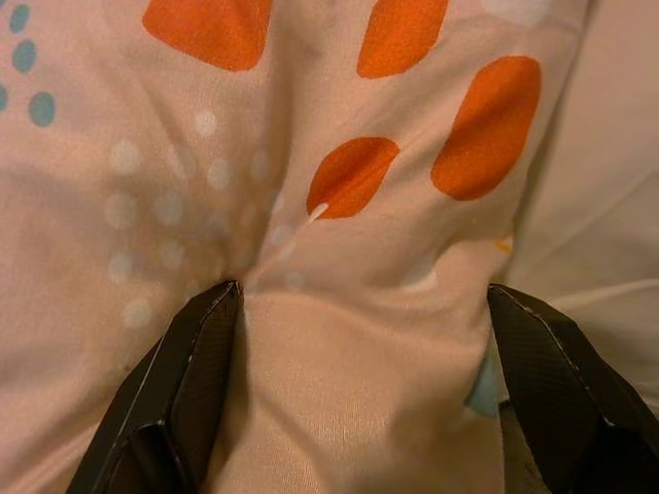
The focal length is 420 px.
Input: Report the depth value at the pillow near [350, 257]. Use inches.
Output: 3.9 inches
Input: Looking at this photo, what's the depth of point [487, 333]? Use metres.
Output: 0.104 metres
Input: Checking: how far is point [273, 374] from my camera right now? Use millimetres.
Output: 95 millimetres
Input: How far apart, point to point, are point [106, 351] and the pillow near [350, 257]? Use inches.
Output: 2.2 inches
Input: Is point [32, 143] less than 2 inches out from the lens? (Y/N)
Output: N
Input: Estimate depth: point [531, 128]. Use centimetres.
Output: 10.4 centimetres
